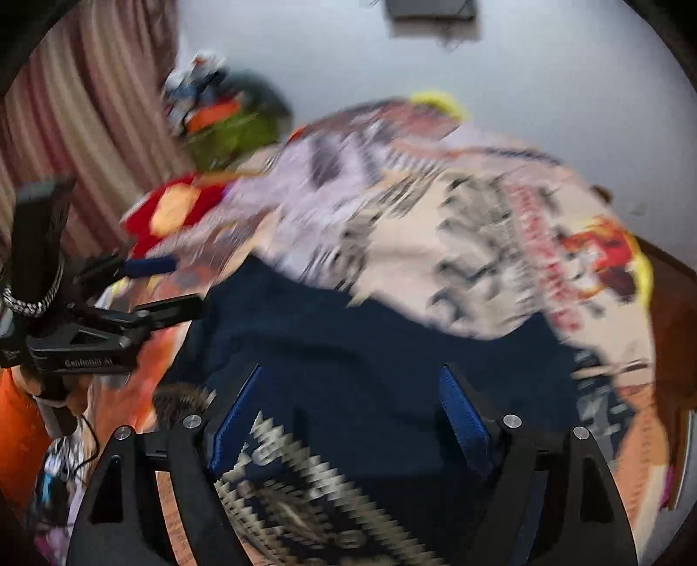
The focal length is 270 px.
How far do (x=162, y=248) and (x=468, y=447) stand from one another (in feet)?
1.654

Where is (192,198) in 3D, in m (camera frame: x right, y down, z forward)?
(-0.388, -0.233, 0.541)

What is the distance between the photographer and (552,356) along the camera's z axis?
0.525ft

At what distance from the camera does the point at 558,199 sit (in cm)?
31.2

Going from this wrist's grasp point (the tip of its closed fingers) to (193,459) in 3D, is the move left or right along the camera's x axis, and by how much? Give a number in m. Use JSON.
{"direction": "left", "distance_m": 0.044}

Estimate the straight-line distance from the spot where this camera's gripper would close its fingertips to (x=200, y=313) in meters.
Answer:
0.110

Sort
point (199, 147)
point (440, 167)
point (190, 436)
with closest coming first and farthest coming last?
point (190, 436), point (440, 167), point (199, 147)

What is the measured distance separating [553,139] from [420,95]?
69.9 cm

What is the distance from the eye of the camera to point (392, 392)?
7.00 inches

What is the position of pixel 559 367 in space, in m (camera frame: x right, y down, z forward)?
(0.157, 0.056, 0.152)

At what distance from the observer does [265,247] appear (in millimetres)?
396

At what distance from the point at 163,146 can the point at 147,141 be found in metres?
0.129

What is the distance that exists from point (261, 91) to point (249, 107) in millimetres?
121

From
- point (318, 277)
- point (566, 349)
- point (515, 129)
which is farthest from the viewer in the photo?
point (515, 129)

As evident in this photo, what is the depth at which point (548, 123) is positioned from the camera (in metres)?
0.806

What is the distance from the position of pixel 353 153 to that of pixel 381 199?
0.221 metres

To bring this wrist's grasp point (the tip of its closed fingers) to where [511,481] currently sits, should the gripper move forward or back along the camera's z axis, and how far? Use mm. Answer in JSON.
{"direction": "back", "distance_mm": 85}

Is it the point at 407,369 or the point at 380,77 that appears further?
the point at 380,77

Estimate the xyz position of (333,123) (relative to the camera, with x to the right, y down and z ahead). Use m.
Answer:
(-0.045, -0.427, 0.573)

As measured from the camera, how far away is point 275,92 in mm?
1192

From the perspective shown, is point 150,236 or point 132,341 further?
point 150,236

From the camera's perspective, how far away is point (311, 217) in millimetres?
359

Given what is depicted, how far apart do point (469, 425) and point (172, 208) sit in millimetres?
683

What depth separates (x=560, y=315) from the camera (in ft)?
0.679

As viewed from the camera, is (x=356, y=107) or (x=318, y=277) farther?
(x=356, y=107)

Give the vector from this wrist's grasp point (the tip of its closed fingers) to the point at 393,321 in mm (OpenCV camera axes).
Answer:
(37, -12, 109)

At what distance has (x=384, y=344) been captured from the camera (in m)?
0.214
